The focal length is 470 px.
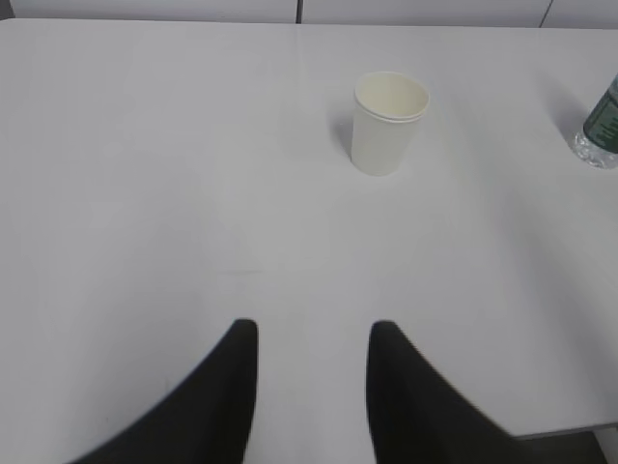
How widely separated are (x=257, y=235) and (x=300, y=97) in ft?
0.708

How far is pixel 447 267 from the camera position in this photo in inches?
16.81

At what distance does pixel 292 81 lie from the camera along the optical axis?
0.592m

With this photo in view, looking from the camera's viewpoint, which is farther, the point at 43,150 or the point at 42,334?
the point at 43,150

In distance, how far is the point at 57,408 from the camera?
32.4 cm

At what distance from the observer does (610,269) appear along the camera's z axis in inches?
17.32

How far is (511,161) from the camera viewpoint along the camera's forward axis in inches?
20.72

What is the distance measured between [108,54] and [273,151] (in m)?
0.263

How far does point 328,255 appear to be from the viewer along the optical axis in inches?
16.71

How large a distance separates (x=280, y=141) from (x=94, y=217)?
0.664 ft

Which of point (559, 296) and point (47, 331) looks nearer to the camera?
point (47, 331)

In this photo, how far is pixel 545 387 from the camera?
362 millimetres

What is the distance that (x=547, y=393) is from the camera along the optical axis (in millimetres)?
359

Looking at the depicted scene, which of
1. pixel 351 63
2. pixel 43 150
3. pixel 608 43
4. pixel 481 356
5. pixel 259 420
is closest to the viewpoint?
pixel 259 420

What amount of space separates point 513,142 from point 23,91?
0.556 m

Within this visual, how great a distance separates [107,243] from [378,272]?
0.237 m

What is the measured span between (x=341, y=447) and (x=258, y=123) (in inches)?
13.59

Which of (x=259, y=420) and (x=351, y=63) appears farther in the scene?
(x=351, y=63)

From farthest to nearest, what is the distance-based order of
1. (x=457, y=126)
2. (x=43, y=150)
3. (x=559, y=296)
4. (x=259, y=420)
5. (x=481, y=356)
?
(x=457, y=126) → (x=43, y=150) → (x=559, y=296) → (x=481, y=356) → (x=259, y=420)

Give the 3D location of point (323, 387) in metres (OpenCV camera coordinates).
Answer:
(0.011, 0.125, 0.348)

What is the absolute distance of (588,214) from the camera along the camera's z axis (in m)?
0.483

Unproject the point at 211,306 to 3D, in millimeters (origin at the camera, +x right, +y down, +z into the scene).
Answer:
(-78, 73, 383)

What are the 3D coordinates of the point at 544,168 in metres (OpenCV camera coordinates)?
(0.257, -0.052, 0.523)
